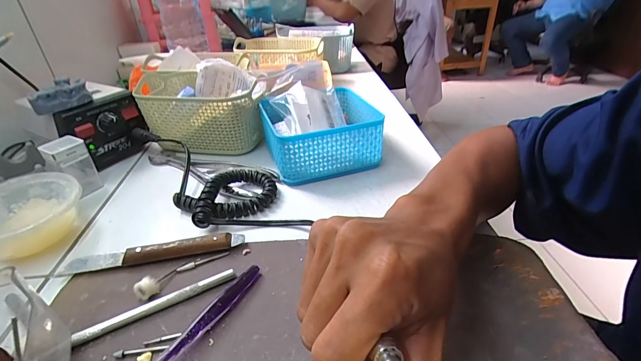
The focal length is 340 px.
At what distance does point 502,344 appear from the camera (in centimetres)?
22.0

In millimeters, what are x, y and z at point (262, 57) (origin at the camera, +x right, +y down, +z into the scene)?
(-106, -226, 622)

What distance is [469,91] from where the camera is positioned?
2.522 meters

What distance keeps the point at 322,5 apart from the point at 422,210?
153.9cm

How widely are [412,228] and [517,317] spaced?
11.6cm

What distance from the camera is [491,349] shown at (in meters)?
0.218

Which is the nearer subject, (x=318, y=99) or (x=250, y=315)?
(x=250, y=315)

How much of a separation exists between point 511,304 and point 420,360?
0.443 feet

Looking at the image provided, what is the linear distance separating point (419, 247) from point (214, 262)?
0.191m

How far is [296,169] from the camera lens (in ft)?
1.247

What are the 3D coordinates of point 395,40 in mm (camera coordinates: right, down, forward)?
(386, -721, 1748)

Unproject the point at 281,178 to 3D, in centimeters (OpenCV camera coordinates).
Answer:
(-4.5, -0.2, 39.3)

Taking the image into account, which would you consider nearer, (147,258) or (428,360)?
(428,360)

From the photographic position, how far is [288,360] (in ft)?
0.714

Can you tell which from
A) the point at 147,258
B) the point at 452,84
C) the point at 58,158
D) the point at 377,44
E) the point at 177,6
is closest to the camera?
the point at 147,258

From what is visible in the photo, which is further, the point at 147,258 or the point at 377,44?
the point at 377,44

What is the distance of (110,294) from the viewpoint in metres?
0.269

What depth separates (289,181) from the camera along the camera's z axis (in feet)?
1.274

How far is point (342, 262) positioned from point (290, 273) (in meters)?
0.132

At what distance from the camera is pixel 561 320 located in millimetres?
233

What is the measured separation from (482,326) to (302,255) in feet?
0.480

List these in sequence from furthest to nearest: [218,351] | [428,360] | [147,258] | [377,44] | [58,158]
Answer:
[377,44]
[58,158]
[147,258]
[218,351]
[428,360]

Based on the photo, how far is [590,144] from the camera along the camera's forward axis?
27.6 cm
